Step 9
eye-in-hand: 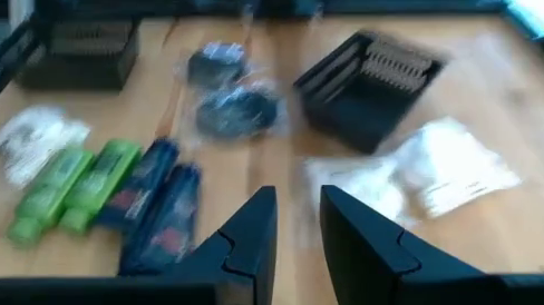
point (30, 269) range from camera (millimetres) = 294
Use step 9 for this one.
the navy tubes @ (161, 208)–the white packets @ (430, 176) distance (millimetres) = 239
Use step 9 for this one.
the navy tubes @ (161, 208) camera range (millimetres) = 297
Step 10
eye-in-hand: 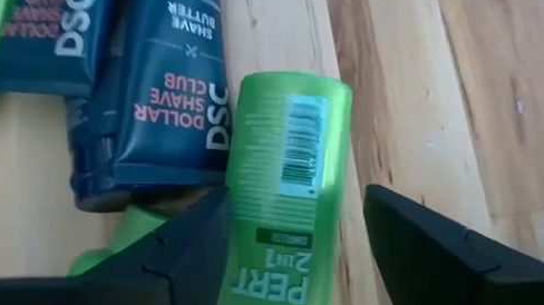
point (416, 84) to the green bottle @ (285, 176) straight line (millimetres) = 68
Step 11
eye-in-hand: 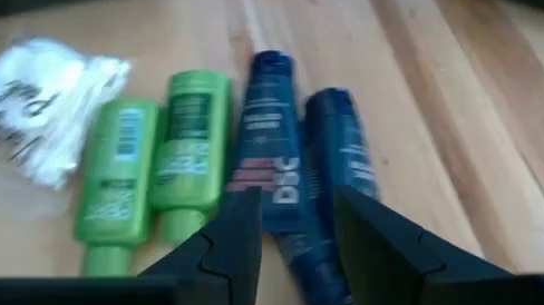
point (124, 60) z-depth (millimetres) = 223
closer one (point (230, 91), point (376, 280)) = point (376, 280)
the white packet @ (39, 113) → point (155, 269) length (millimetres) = 186
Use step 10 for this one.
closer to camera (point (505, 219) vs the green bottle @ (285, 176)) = green bottle @ (285, 176)
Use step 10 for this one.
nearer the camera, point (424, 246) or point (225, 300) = point (424, 246)
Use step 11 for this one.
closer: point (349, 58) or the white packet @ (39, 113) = white packet @ (39, 113)
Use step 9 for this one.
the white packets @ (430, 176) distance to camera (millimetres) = 333
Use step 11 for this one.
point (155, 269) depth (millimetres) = 60
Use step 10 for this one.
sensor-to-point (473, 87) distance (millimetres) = 136
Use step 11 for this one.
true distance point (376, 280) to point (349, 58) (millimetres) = 183
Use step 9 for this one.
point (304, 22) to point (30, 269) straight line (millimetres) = 470
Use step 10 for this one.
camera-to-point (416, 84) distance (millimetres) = 137
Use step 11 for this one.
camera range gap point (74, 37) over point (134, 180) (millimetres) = 69
